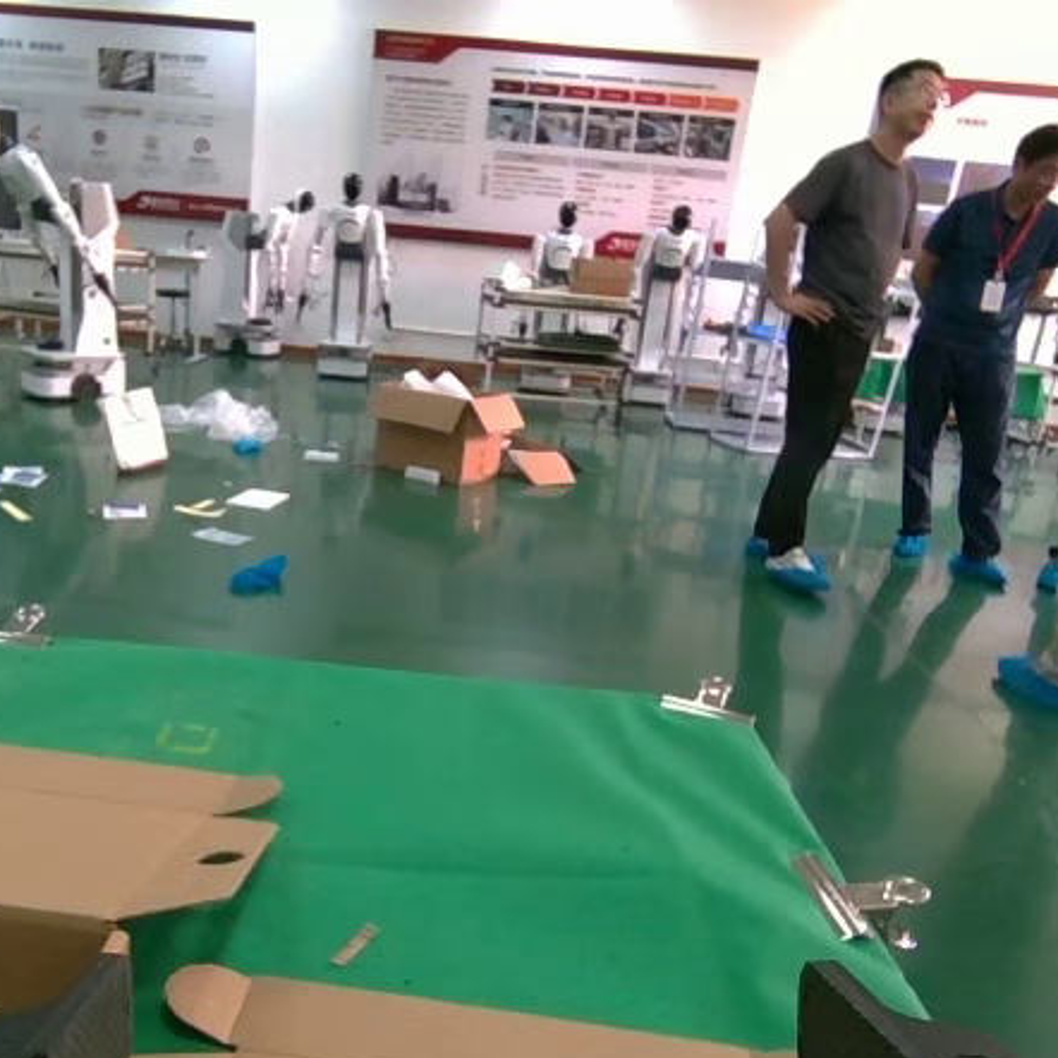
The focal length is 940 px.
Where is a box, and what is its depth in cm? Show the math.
Position in the image: (448, 436)
Endpoints: (379, 429), (503, 442)
Span in pixels = sqrt((503 - 379)**2 + (442 - 429)**2) = 125 px
Actual span ~ 59.1 cm
Distance = focal length * actual span / span in pixels = 940 * 59.1 / 125 = 444.4 cm
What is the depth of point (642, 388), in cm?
615.3
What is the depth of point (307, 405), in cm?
564.8
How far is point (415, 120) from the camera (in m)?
5.94
